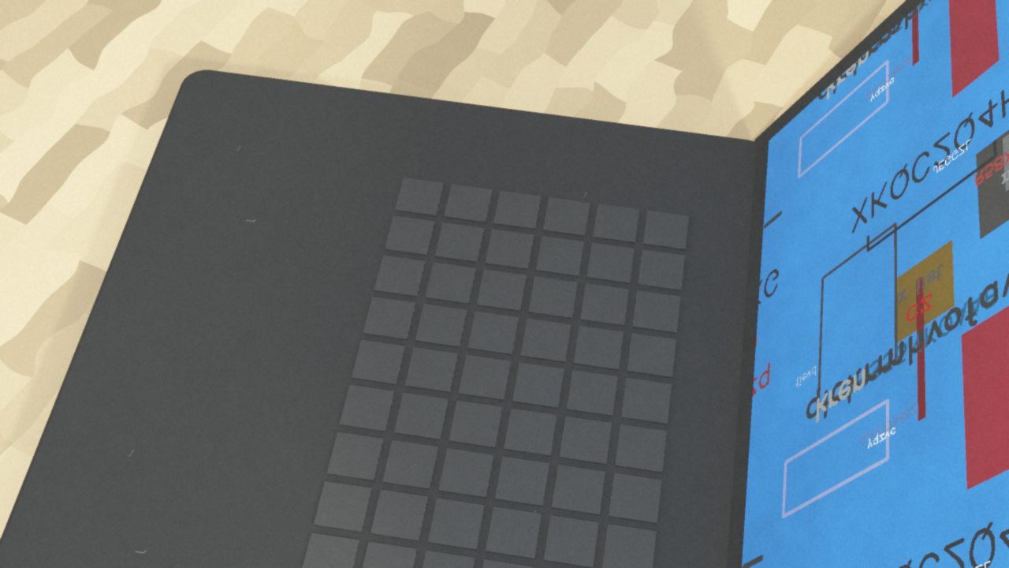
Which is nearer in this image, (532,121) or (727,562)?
(727,562)

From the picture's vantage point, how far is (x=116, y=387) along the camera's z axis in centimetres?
49.0

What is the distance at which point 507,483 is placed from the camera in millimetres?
471

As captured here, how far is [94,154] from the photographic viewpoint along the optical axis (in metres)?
0.57

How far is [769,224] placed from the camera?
0.52 meters

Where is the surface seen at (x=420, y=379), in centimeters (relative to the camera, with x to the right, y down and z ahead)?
(-2.9, 3.4, 49.3)

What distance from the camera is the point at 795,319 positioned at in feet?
1.56

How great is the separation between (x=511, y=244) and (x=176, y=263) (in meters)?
0.12

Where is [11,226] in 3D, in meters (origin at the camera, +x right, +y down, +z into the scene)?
(-0.191, -0.022, 0.545)

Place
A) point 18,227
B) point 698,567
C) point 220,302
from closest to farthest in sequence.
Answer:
point 698,567 < point 220,302 < point 18,227

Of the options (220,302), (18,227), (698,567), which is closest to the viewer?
(698,567)

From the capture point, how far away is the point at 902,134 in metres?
0.46

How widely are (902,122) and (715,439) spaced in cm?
12.3

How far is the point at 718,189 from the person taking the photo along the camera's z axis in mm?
547

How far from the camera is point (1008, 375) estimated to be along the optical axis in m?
0.36

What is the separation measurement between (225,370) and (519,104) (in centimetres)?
17.4

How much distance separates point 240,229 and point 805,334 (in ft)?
0.70

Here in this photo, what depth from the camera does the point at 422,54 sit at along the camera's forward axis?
60.3 cm

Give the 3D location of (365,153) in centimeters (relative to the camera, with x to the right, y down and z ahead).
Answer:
(-5.5, -5.1, 55.4)

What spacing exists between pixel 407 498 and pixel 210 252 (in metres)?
0.13

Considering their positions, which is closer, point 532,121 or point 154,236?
point 154,236

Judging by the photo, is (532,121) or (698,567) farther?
(532,121)

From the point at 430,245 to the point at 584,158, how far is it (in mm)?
74
